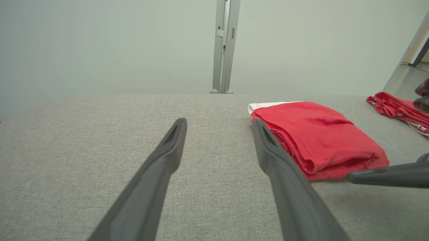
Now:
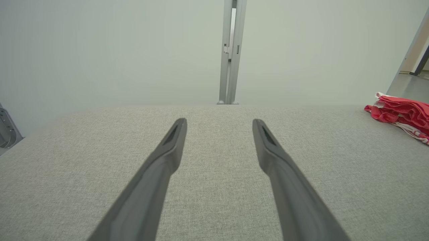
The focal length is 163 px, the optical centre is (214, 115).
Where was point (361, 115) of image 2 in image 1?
[363, 107]
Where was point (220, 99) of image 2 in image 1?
[213, 87]
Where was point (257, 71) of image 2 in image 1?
[253, 58]
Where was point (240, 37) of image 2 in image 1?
[236, 19]
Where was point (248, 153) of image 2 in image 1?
[238, 150]
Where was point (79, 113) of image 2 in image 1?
[52, 102]
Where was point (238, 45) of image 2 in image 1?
[233, 28]
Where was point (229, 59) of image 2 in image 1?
[223, 46]
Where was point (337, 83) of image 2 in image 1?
[337, 72]
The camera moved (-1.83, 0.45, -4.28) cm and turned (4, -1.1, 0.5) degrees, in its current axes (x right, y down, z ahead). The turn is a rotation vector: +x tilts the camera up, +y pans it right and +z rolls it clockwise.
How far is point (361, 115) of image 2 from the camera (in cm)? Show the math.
In image 1: (363, 107)
Lens distortion: too large to triangulate
Estimated depth ≈ 46.0 cm
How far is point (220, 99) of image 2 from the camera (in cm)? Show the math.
In image 1: (213, 87)
Lens distortion: small
Without the rotation = (213, 87) rotated by (-4, 1.1, -0.5) degrees = (216, 99)
Disparity in x = 216 - 220 = -4 px, too small to triangulate
Estimated depth ≈ 81.3 cm
